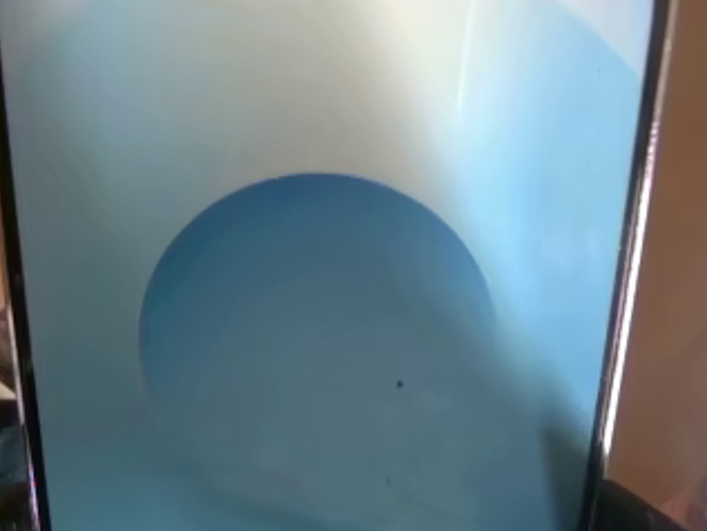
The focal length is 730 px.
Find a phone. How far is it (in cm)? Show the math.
Position in the image: (322, 101)
Edge pixels: (7, 283), (632, 283)
Size in the image = 632 - 7 = 625 px
Physical size: about 7.3 cm
Distance from the camera = focal length * physical size / size in the image = 730 * 7.3 / 625 = 8.5 cm
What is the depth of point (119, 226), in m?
0.08
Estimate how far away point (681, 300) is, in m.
0.88
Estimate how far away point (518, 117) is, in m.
0.08
